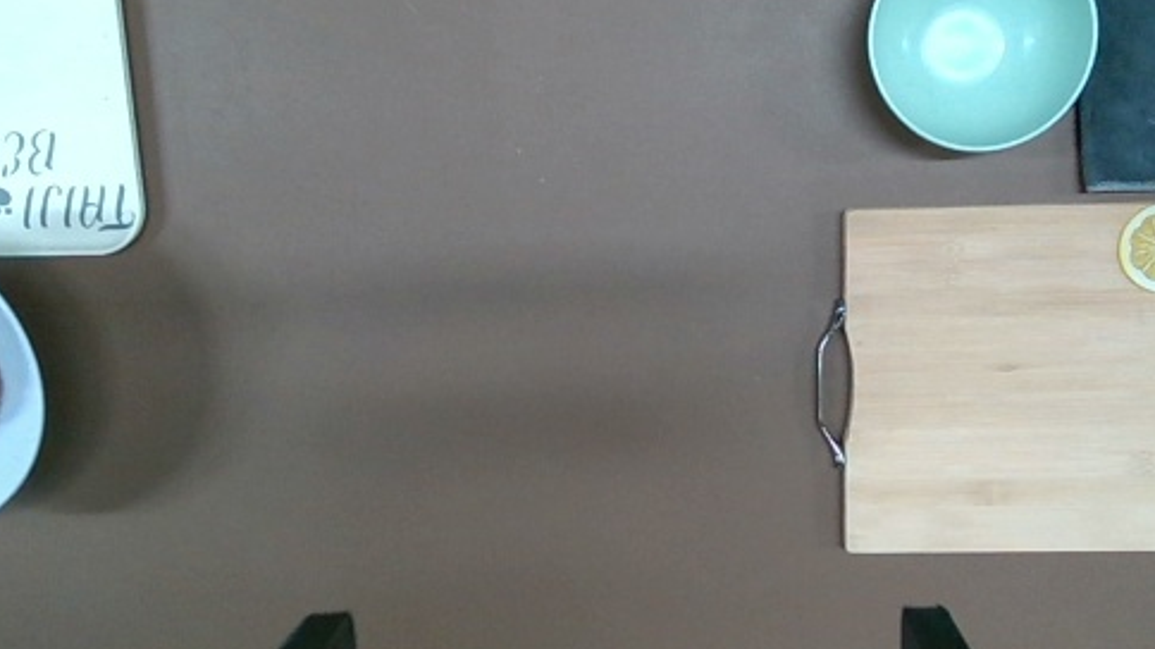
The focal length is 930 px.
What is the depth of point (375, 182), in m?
0.62
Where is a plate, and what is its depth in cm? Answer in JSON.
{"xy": [32, 165], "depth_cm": 62.6}
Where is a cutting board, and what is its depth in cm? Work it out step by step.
Pixel: (1029, 390)
Edge pixels: (1098, 204), (1098, 549)
Span in the image = 549 - 204 = 345 px
Physical span ~ 23.7 cm
Depth = focal length * physical span / span in the image = 930 * 23.7 / 345 = 63.9 cm
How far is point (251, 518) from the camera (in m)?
0.66
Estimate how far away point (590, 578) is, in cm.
65.8
